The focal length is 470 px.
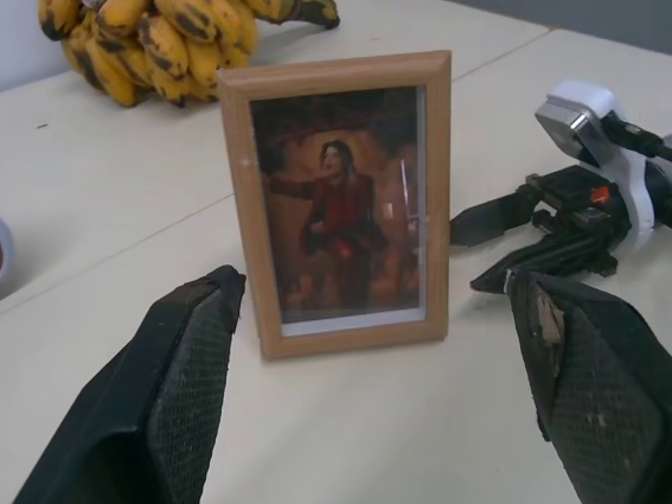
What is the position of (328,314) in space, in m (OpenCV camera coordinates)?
(-0.004, 0.037, 0.275)

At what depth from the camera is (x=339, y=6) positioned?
0.70 meters

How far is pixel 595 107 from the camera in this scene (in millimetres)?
253

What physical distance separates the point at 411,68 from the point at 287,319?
151 millimetres

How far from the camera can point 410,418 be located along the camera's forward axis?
0.810 feet

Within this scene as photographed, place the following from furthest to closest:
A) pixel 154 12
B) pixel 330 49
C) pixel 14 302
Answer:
pixel 330 49 → pixel 154 12 → pixel 14 302

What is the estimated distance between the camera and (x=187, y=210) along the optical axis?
375 mm

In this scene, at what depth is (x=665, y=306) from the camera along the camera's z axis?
289 mm

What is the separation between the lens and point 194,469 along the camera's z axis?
7.3cm

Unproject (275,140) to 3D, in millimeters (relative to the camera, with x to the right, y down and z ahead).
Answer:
(-30, -56, 234)

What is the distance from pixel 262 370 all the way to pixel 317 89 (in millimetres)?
156

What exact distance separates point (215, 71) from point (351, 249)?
11.93 inches

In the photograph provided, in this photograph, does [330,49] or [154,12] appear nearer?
[154,12]

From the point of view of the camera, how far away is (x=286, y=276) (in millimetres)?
263

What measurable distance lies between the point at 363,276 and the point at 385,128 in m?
0.08

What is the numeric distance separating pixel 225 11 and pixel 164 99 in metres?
0.12

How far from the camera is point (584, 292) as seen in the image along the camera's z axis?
8.1cm

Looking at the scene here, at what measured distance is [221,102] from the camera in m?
0.23

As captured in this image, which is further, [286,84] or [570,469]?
[286,84]

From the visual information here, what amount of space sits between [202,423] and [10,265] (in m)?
0.30

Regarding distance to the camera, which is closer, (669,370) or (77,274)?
(669,370)

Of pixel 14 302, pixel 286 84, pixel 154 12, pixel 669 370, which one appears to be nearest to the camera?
pixel 669 370

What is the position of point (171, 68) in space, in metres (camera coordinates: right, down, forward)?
(-0.161, -0.179, 0.451)
